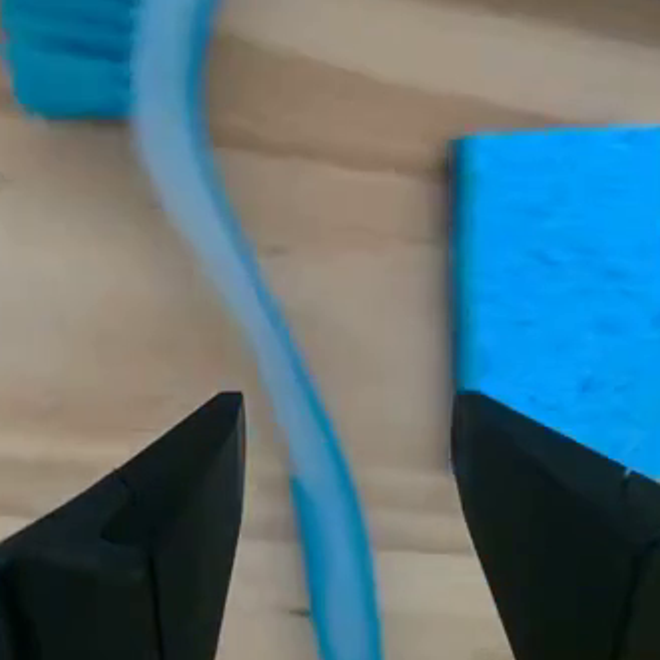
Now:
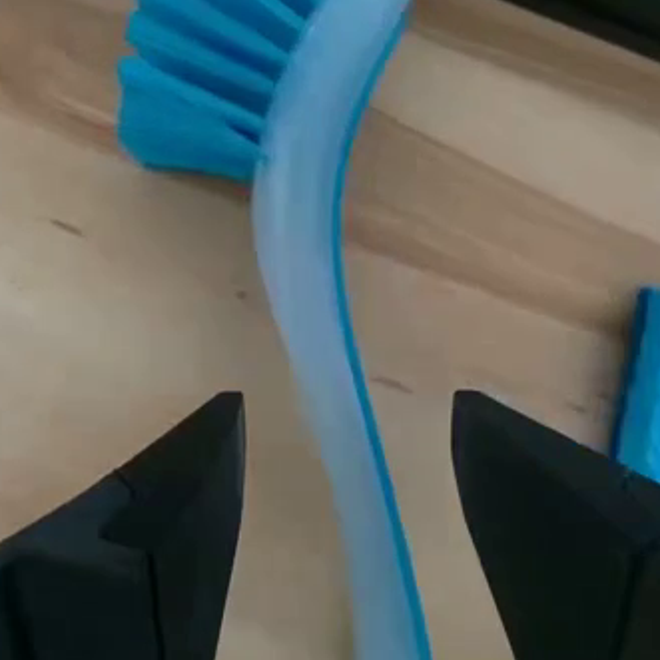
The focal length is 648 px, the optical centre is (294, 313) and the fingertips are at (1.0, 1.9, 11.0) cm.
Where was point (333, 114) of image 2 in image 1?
[179, 50]
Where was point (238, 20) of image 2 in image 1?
out of view
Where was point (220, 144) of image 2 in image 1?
[98, 90]
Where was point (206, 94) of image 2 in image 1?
[78, 53]
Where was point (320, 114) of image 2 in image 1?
[169, 52]
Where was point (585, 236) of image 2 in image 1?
[403, 104]
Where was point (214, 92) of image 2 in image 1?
[84, 51]
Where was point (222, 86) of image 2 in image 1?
[89, 45]
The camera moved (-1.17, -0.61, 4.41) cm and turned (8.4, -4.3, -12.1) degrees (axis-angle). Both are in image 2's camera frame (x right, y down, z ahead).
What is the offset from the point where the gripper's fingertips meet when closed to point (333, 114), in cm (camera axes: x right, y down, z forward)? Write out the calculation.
Match in image 1: (179, 50)
Lens distortion: small
Without the rotation = (179, 50) rotated by (-8.4, 4.3, 12.1) degrees = (277, 144)
Shift in x = 277 − 333 = -56 px
Pixels from centre = 277 − 294 = -17 px
Depth = (focal length × move right − pixels from centre × move ahead) / shift = (648 × (-1.17) − (-17) × 4.41) / (-56) = (-758.16 − (-74.97)) / (-56) = -683.19 / (-56) = 12.2 cm
Right of the camera = (x − centre x) × depth / focal length = (333 − 294) × 12.2 / 648 = 0.7 cm
Down from the camera = (y − centre y) × depth / focal length = (114 − 313) × 12.2 / 648 = -3.7 cm
Offset = (right, down, depth) − fingertips = (0.7, -3.7, 12.2) − (1.0, 1.9, 11.0) = (-0.3, -5.6, 1.2) cm
Between the fingers? no
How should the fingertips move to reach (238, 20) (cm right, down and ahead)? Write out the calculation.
Match in image 1: out of view, so can't triangulate
Depth by eye ≈ 11.6 cm
Right of the camera = (x − centre x) × depth / focal length = (238 − 294) × 11.6 / 648 = -1.0 cm
Down from the camera = (y − centre y) × depth / focal length = (20 − 313) × 11.6 / 648 = -5.2 cm
Offset = (right, down, depth) − fingertips = (-1.0, -5.2, 11.6) − (1.0, 1.9, 11.0) = (-2.0, -7.1, 0.6) cm
Between the fingers? no
